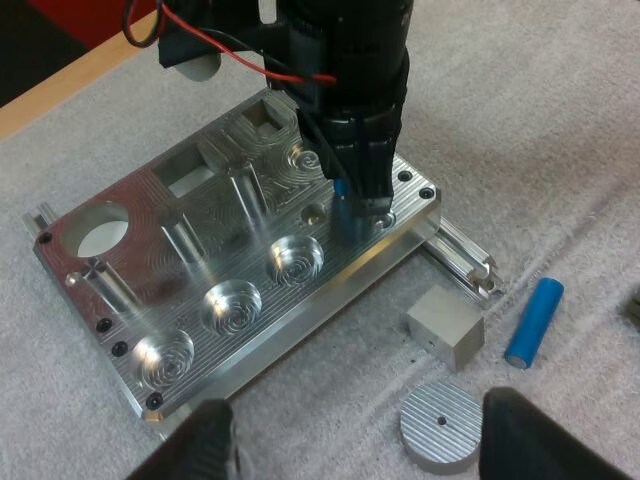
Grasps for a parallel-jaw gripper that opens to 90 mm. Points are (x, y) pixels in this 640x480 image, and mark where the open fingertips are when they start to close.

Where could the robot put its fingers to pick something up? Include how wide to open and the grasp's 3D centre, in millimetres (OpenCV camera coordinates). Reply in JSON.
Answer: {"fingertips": [[161, 259], [212, 230]], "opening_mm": 39, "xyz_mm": [-97, -4, 408]}

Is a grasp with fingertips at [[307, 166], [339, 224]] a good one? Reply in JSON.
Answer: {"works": false, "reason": "misses"}

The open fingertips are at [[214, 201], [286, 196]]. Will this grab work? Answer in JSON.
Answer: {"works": true}

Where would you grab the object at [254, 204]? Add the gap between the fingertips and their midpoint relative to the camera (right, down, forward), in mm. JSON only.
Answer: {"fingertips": [[224, 207], [276, 187]], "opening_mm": 38, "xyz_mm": [-56, -37, 423]}

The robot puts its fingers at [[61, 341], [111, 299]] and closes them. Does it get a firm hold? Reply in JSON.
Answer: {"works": false, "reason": "finger_hits_object"}

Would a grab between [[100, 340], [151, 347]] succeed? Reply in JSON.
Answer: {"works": false, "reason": "misses"}

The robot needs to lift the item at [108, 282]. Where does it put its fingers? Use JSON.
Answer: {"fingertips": [[90, 312], [139, 273]]}

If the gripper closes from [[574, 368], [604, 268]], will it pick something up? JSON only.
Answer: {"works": false, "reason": "misses"}

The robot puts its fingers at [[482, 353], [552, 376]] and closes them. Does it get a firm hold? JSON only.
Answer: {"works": false, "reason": "blocked"}

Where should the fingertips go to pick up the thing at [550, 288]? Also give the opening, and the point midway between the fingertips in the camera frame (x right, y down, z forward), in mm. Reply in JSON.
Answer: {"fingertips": [[505, 312], [563, 336]], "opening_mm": 40, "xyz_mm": [138, 50, 417]}

